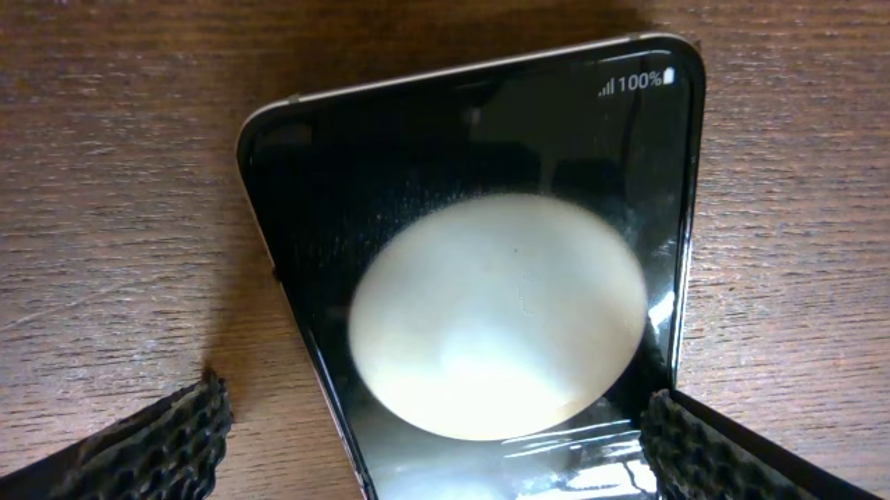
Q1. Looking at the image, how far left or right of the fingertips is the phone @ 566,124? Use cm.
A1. Right by 2.0 cm.

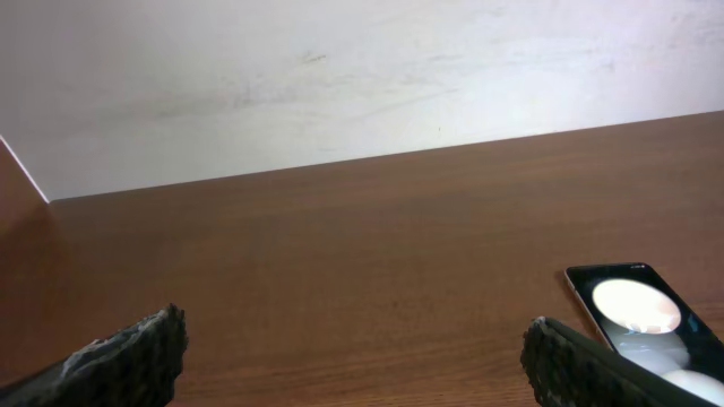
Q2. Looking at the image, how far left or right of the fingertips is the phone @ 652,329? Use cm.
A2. Right by 21.5 cm.

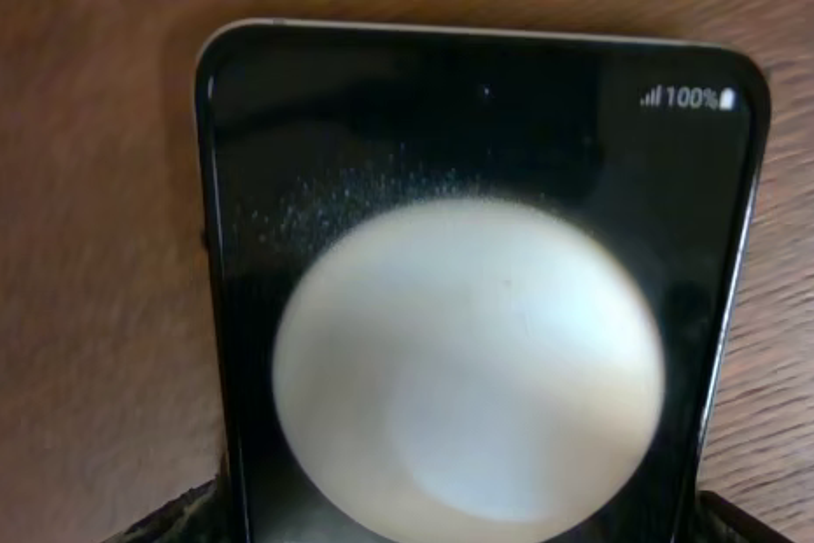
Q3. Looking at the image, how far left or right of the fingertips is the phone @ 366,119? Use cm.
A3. Left by 1.2 cm.

